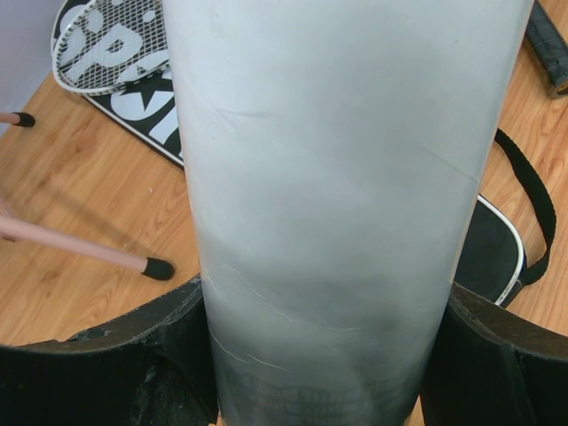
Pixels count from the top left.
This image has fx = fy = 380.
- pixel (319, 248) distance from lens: 67 millimetres.
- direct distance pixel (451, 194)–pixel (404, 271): 17 millimetres.
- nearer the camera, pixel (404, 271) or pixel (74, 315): Pixel (404, 271).
